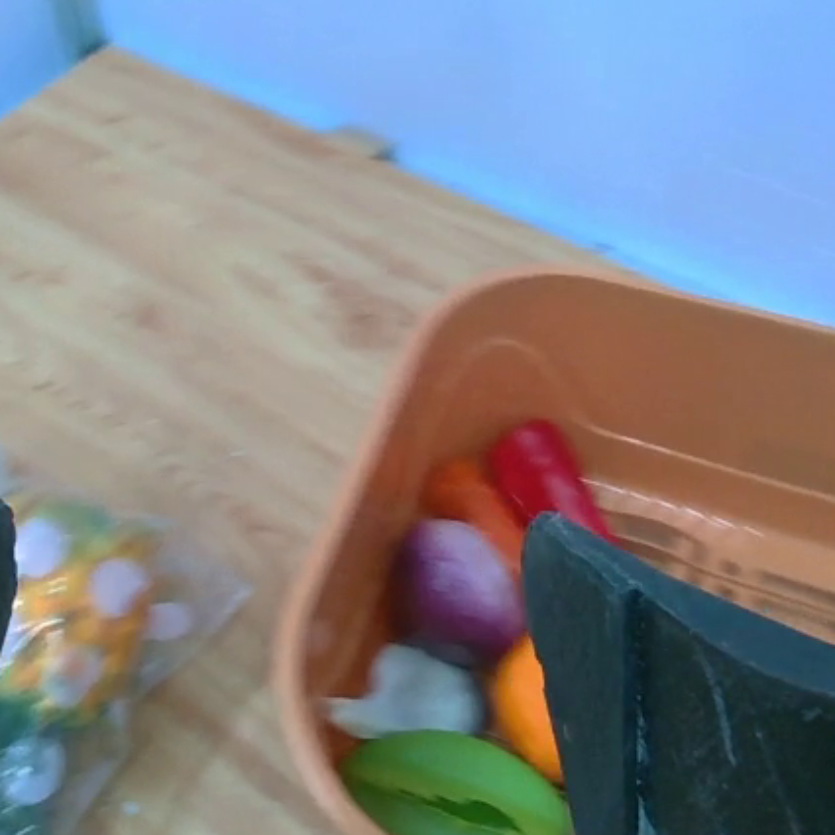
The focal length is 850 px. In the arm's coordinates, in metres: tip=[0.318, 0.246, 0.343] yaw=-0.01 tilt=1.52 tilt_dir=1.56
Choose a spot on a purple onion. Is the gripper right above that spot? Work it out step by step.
Purple onion: at (462, 602)
Spot straight below the gripper: (317, 761)
Offset right in the picture: about 0.064 m
Offset up in the picture: about 0.091 m
Picture right, in the arm's axes = (cos(yaw), sin(yaw)) = (cos(-0.01), sin(-0.01)) = (1.000, -0.010)
Picture up, in the arm's axes = (-sin(yaw), cos(yaw)) = (0.010, 1.000)
Move = offset right * picture right + offset up * picture up = 0.064 * (1.000, -0.010) + 0.091 * (0.010, 1.000) = (0.065, 0.090) m
New position = tip + move = (0.318, 0.246) + (0.065, 0.090) = (0.383, 0.336) m
Distance to move = sqrt(0.065^2 + 0.090^2) = 0.111 m
Lined up (within 0.02 m)? 0.111 >= 0.02, so no
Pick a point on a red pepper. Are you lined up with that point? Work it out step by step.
Red pepper: at (537, 472)
Spot straight below the gripper: (317, 761)
Offset right in the picture: about 0.113 m
Offset up in the picture: about 0.171 m
Picture right, in the arm's axes = (cos(yaw), sin(yaw)) = (cos(-0.01), sin(-0.01)) = (1.000, -0.010)
Picture up, in the arm's axes = (-sin(yaw), cos(yaw)) = (0.010, 1.000)
Move = offset right * picture right + offset up * picture up = 0.113 * (1.000, -0.010) + 0.171 * (0.010, 1.000) = (0.115, 0.170) m
New position = tip + move = (0.318, 0.246) + (0.115, 0.170) = (0.433, 0.416) m
Distance to move = sqrt(0.115^2 + 0.170^2) = 0.205 m
Lined up (within 0.02 m)? 0.205 >= 0.02, so no
